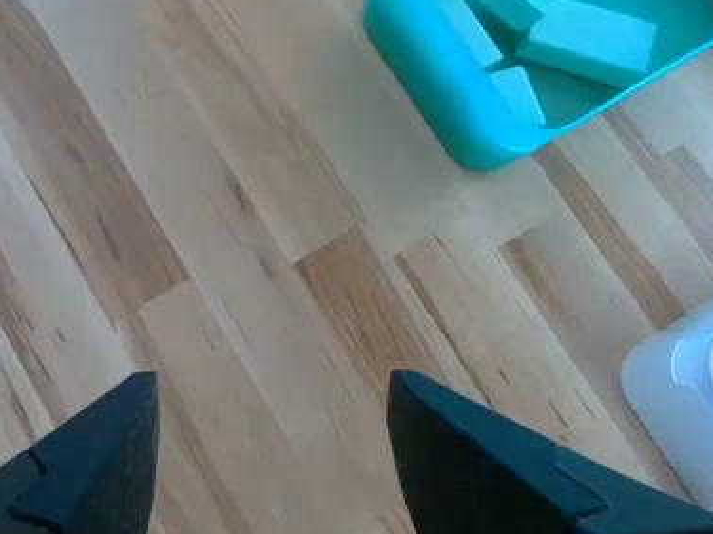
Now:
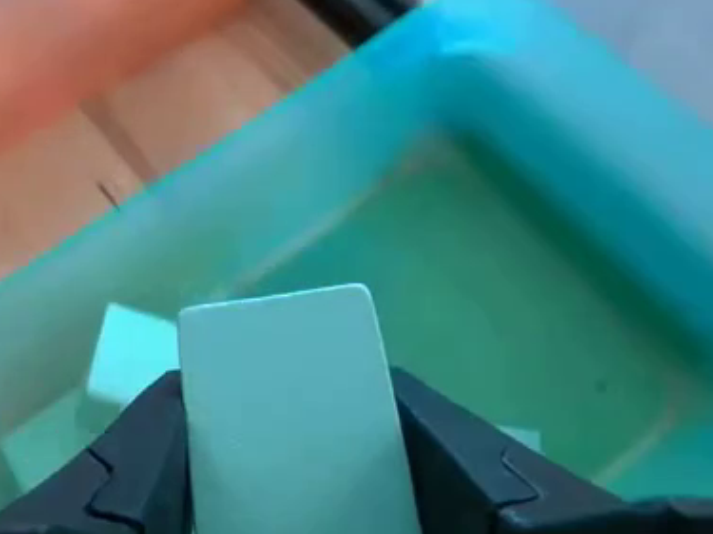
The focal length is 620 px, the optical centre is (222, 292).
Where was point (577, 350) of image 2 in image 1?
[675, 0]
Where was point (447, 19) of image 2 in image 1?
out of view
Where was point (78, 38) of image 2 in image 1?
out of view
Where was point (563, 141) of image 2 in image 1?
out of view
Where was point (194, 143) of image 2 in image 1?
out of view
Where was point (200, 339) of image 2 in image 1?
out of view
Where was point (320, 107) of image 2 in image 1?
out of view
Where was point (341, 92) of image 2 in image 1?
out of view
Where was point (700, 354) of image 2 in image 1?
out of view
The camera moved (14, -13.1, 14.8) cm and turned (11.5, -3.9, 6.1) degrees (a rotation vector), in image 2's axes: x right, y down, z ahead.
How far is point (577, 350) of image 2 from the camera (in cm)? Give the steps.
Same point in image 1: (675, 0)
Lens distortion: small
Corrected for the turn = (675, 0) rotated by (-11.5, 3.9, -6.1) degrees = (677, 84)
Shift in y = 84 − 350 = -266 px
Pixels from centre = 84 − 292 = -208 px
Depth = (focal length × move down − pixels from centre × move ahead) ÷ shift = (620 × (-13.1) − (-208) × 14.8) ÷ (-266) = (-8122 − (-3078.4)) ÷ (-266) = -5043.6 ÷ (-266) = 19.0 cm
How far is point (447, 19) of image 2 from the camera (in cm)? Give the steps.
Same point in image 1: out of view, so can't triangulate
Depth by eye ≈ 16.2 cm
